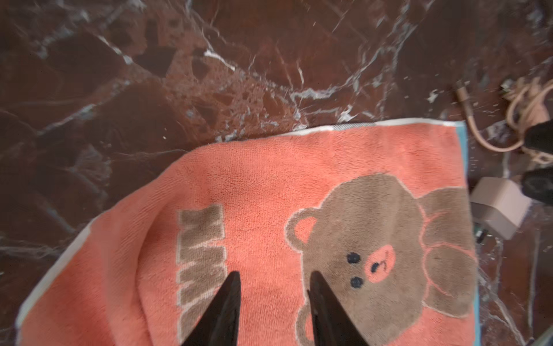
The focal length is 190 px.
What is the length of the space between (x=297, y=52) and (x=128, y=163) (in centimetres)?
17.0

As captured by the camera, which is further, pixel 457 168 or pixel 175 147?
pixel 457 168

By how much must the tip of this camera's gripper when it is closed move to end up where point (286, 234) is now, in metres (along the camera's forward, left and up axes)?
(0.081, -0.011, -0.001)

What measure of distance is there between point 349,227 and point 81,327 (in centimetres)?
22.6

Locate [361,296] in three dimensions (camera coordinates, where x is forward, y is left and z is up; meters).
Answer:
(0.188, -0.084, -0.112)

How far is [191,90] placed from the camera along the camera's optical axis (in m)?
0.161

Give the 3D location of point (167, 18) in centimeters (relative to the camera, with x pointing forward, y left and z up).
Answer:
(15.8, 8.8, 11.8)

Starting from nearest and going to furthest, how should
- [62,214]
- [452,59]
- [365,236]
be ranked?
[62,214], [365,236], [452,59]

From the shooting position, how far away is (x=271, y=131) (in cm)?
17.5

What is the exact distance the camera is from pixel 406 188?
7.91 inches

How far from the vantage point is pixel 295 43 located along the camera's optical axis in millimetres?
179

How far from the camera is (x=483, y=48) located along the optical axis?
22.3cm

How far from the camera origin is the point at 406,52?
0.666ft

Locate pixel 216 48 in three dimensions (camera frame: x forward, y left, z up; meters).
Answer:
(0.166, 0.051, 0.099)

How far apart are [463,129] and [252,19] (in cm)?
24.9

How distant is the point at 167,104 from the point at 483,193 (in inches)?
12.57

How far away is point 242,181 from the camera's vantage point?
0.169 meters

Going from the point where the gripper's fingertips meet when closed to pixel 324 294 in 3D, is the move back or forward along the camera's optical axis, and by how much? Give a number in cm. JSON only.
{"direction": "back", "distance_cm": 1.8}

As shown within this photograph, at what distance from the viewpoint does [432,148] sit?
20.3cm

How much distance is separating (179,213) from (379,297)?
7.97 inches

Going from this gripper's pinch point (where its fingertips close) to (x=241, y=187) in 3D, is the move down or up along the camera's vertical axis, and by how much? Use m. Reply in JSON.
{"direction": "up", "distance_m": 0.038}

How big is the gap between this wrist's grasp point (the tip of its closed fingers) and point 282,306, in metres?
0.096

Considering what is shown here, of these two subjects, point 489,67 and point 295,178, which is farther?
point 489,67

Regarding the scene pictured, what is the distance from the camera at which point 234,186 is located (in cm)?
16.8

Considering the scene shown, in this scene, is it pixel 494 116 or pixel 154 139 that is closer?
pixel 154 139

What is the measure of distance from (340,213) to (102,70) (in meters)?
0.228

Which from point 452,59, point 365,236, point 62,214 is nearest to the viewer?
point 62,214
